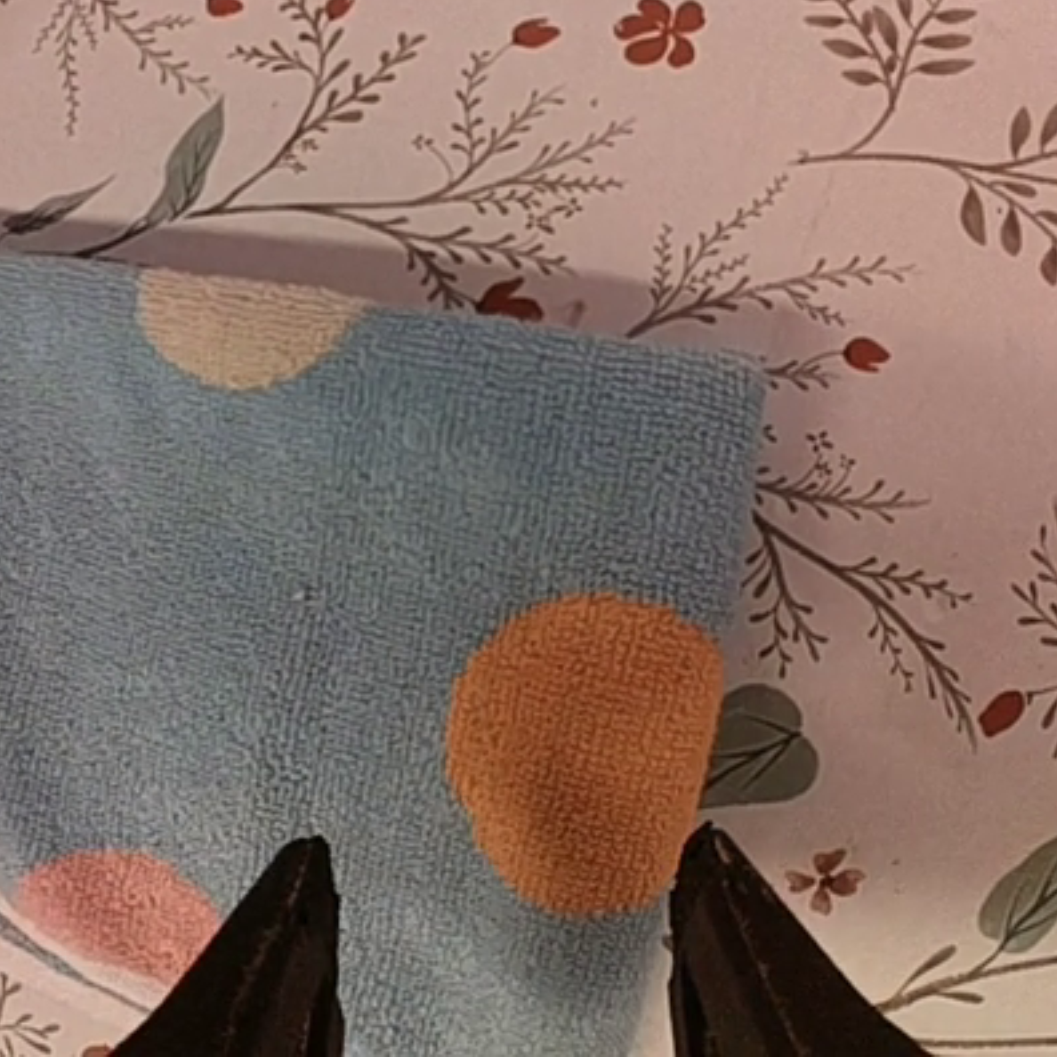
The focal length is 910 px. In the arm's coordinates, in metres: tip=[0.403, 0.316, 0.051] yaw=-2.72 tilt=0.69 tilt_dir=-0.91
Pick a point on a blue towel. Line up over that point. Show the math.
Blue towel: at (124, 577)
Going straight down, the gripper lands at: (533, 834)
Error right in the picture ≈ -0.065 m
Error up in the picture ≈ 0.035 m
Picture right, in the arm's axes = (cos(yaw), sin(yaw)) = (cos(-2.72), sin(-2.72)) = (-0.912, -0.409)
Picture up, in the arm's axes = (-sin(yaw), cos(yaw)) = (0.409, -0.912)
Move = error right * picture right + error up * picture up = -0.065 * (-0.912, -0.409) + 0.035 * (0.409, -0.912) = (0.074, -0.005) m
Target = tip + move = (0.403, 0.316) + (0.074, -0.005) = (0.477, 0.311) m
Length of the move = sqrt(0.074^2 + (-0.005)^2) = 0.074 m
Already lined up (within 0.02 m)? 0.074 >= 0.02, so no
